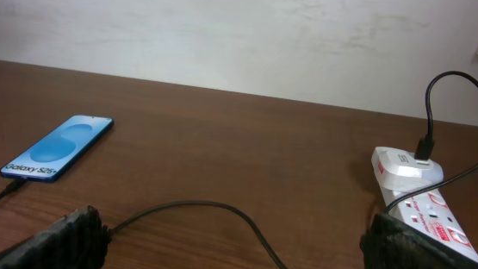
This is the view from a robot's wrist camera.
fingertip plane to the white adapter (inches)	8
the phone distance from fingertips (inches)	15
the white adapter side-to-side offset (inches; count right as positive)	+8
